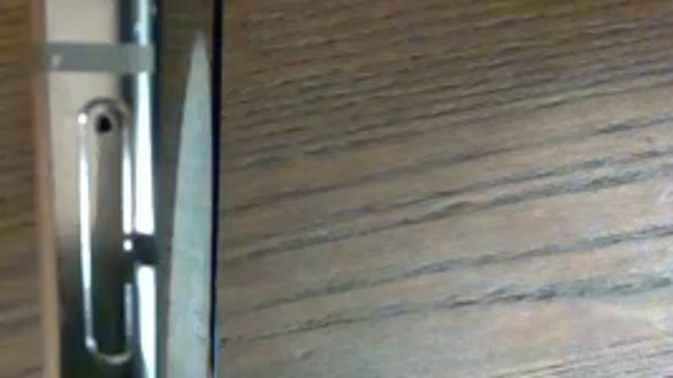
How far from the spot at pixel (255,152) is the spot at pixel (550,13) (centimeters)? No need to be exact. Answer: I get 5 centimeters.
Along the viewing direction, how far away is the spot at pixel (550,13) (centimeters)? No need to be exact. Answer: That's 13 centimeters.
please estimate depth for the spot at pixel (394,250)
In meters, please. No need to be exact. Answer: Looks like 0.13 meters.
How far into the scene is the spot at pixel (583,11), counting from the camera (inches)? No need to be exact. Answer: 5 inches from the camera.
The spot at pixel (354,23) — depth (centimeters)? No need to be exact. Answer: 12 centimeters or so.
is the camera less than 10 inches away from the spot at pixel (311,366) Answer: yes
